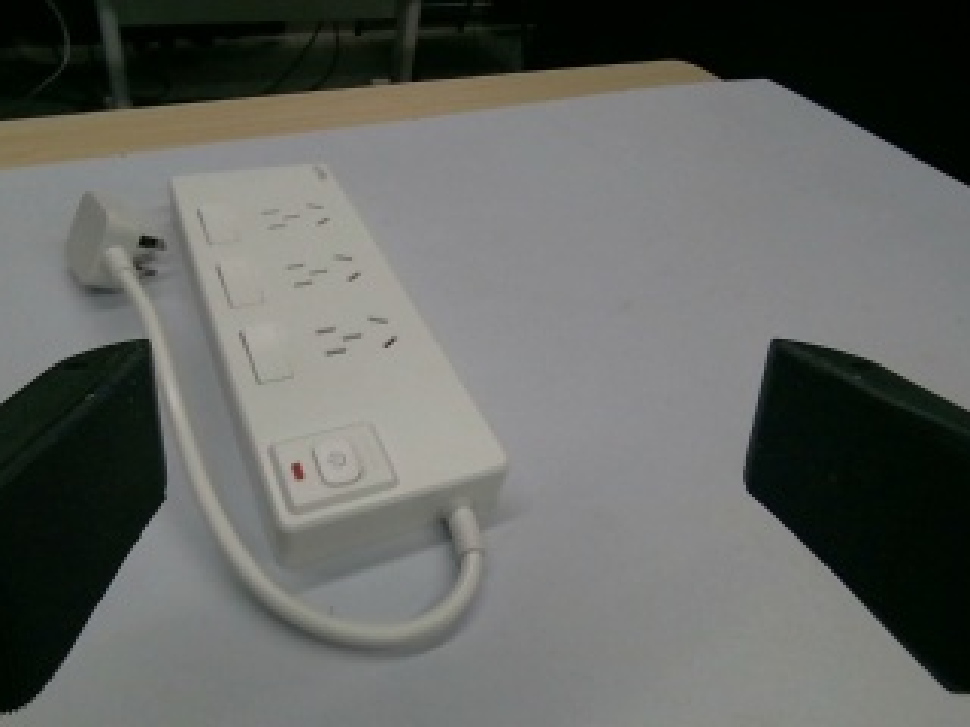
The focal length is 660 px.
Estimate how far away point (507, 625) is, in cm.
22.0
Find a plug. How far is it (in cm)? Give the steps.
Pixel: (107, 228)
Opposite edges: (97, 286), (127, 210)
Size in pixels = sqrt((127 - 97)^2 + (286 - 210)^2) = 82 px
Real size ≈ 3.6 cm
Depth = focal length * real size / size in pixels = 660 * 3.6 / 82 = 29.0 cm
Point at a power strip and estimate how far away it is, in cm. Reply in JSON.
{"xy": [374, 452], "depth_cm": 22.9}
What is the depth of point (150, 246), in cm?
30.8
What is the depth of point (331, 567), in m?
0.225
